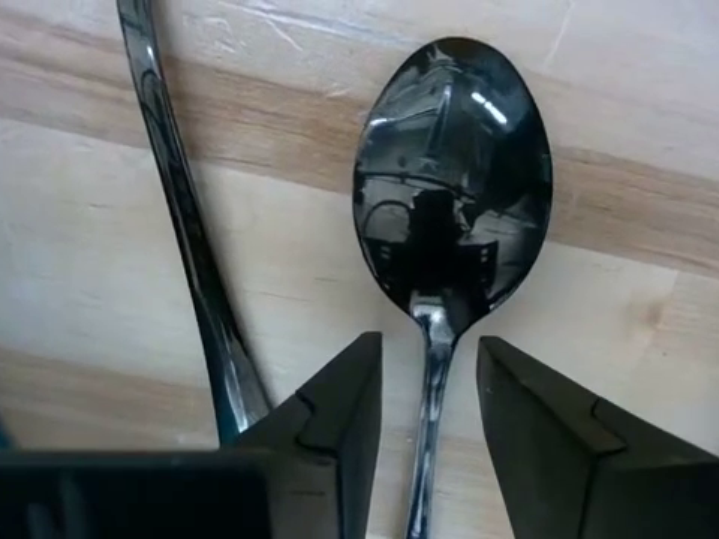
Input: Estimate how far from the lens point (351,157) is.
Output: Approx. 4.0 in.
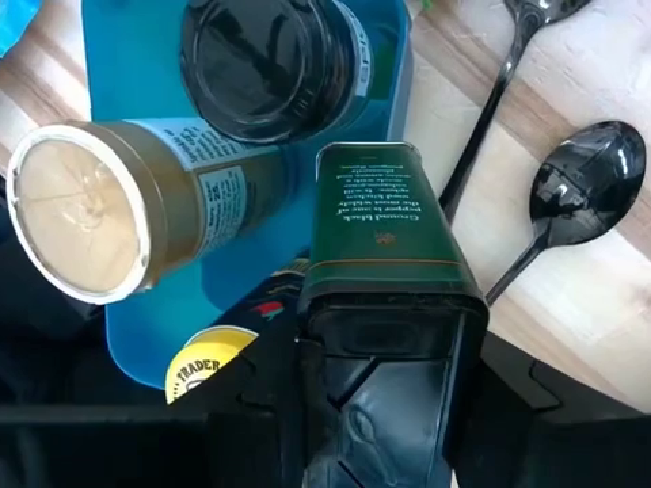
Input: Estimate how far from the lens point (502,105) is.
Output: Approx. 7.6 in.
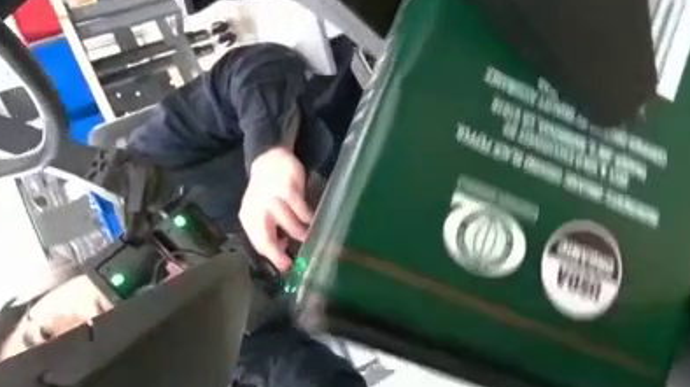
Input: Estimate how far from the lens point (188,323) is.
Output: Approx. 3.3 in.
